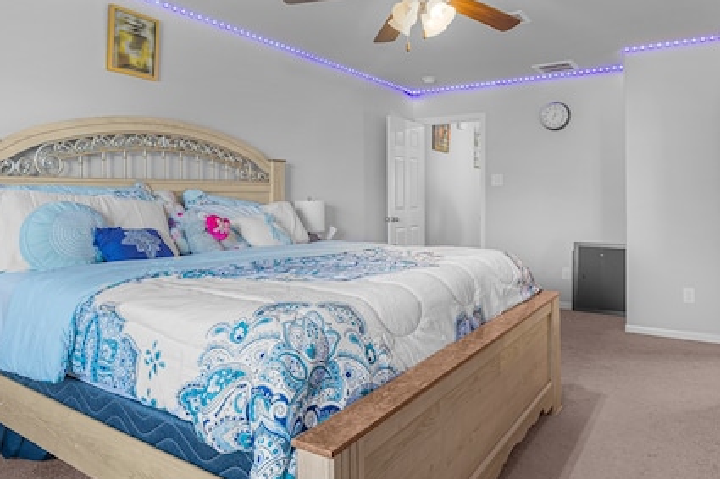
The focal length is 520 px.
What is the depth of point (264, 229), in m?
3.283
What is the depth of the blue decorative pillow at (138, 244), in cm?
246.3
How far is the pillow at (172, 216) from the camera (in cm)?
301.8
